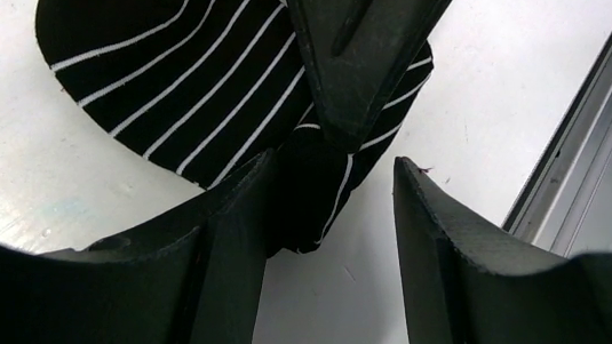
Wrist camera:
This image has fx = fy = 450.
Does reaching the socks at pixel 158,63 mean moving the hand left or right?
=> left
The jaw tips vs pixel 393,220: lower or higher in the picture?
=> higher
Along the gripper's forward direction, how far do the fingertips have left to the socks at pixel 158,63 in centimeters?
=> 3.0
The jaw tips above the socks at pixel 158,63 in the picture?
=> no
